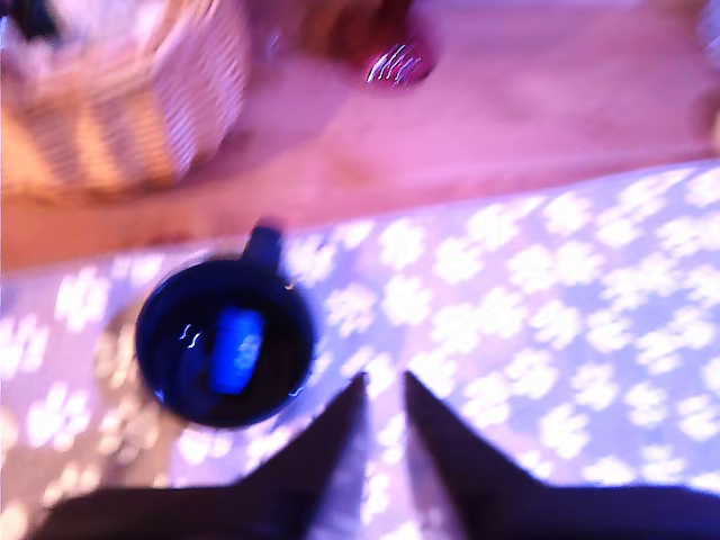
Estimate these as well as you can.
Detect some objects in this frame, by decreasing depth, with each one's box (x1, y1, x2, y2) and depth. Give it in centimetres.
1. floral tablecloth: [0, 162, 720, 540], 36.9 cm
2. dark blue mug: [136, 224, 317, 428], 29.5 cm
3. wicker basket: [2, 0, 249, 199], 26.5 cm

